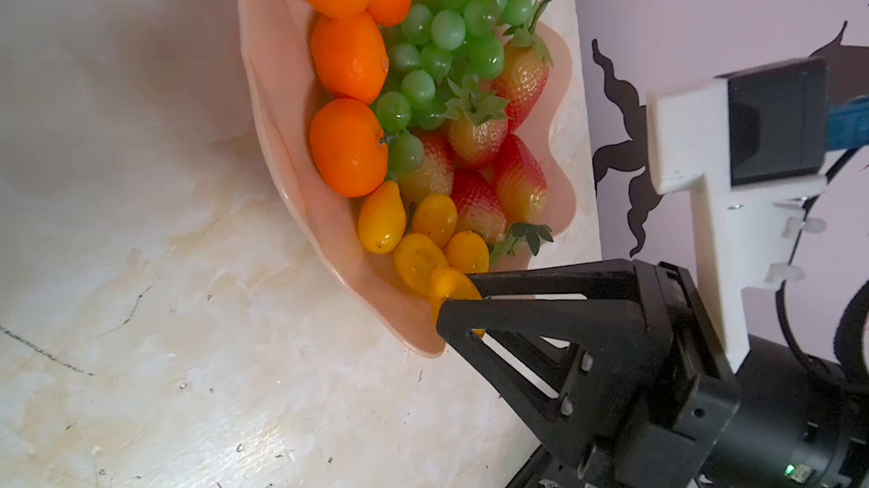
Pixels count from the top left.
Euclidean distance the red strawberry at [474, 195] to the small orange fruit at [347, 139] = 0.10 m
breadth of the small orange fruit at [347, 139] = 0.03 m
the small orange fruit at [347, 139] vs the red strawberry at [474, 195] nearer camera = the small orange fruit
